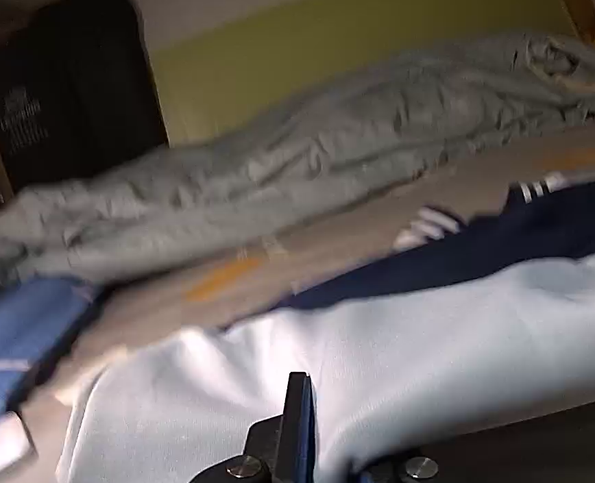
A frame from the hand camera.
depth reading for the surface at <482, 182>:
64 centimeters
closer to camera (the surface at <191, 309> vs the surface at <341, 68>):
the surface at <191, 309>
closest between the surface at <522, 453> and the surface at <527, 354>:
the surface at <527, 354>
camera-to-surface at <89, 163> distance:
107 centimeters
the surface at <293, 413> depth value:
9 centimeters
Euclidean the surface at <522, 453>–the surface at <527, 354>:
9 centimeters
